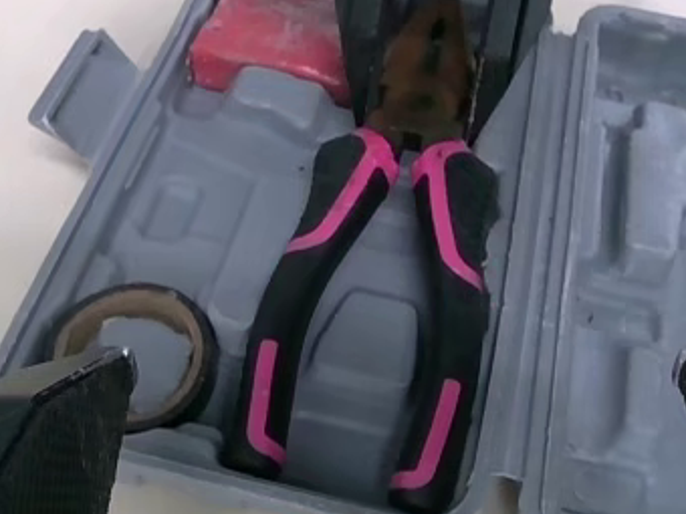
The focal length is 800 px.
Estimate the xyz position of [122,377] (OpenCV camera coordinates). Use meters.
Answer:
(-0.027, 0.015, 0.097)

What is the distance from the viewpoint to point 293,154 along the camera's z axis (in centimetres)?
24.9

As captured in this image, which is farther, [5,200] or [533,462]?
[5,200]

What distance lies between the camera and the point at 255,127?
0.253m

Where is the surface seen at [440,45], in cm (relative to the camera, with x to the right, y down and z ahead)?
(2.9, -6.2, 23.8)

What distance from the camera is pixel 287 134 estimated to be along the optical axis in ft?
0.822

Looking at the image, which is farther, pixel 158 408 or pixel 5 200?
pixel 5 200

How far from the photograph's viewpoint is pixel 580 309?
221mm

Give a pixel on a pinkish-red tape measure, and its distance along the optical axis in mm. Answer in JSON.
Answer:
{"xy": [273, 23], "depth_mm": 265}

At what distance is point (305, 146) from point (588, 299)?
0.316 feet

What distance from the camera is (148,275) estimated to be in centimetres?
21.7

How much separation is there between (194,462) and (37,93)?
148 mm

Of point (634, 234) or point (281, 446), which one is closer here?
point (281, 446)

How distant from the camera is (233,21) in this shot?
266 mm

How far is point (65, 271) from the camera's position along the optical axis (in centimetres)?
20.9

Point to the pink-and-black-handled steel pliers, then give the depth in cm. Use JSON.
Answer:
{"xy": [438, 252], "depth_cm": 20.5}

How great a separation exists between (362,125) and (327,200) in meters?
0.034

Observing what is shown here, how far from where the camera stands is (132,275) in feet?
0.711

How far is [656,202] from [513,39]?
68mm

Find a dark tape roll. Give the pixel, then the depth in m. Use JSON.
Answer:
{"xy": [192, 359], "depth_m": 0.200}
